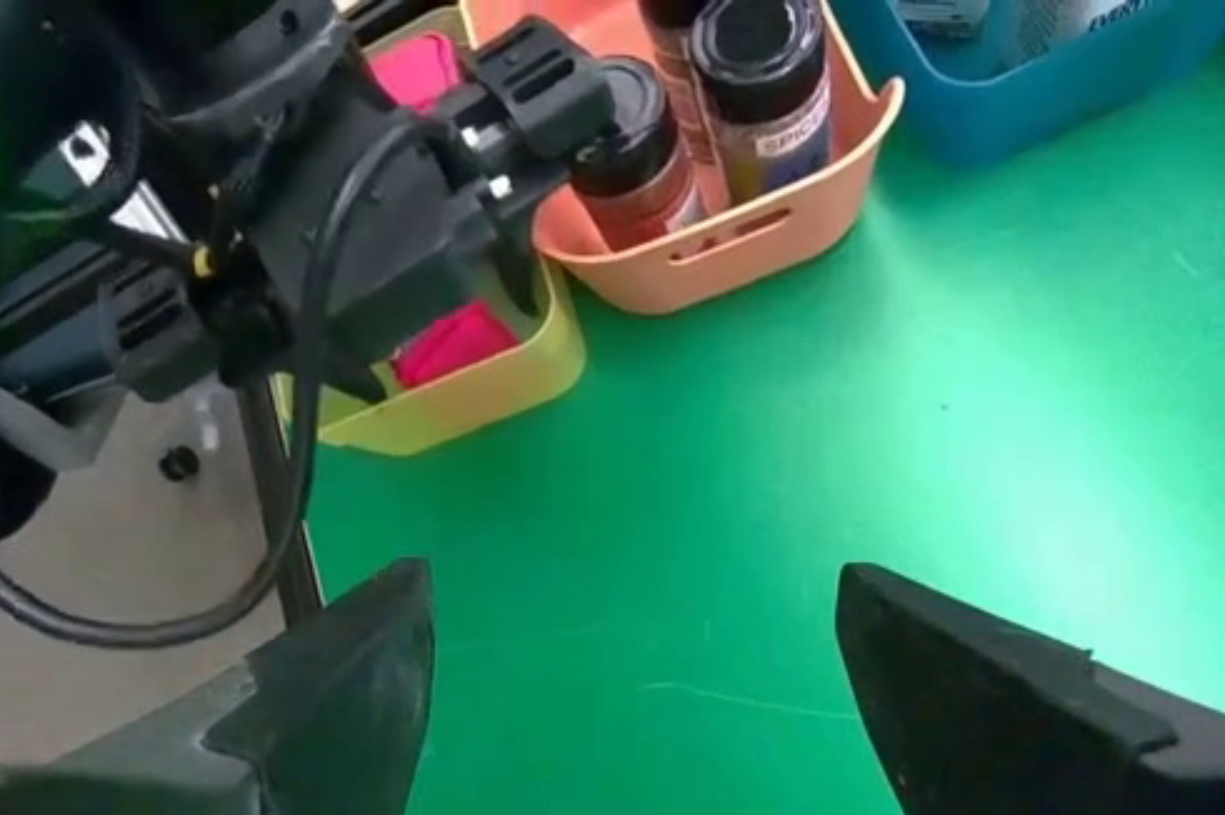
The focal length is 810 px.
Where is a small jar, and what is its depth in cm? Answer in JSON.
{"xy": [758, 36], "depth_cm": 26.3}
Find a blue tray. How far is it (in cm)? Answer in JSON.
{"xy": [986, 111], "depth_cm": 29.8}
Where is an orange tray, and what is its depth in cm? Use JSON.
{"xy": [681, 271], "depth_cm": 32.0}
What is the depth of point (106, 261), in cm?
48.2
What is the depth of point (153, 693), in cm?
138.3
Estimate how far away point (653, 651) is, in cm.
32.8
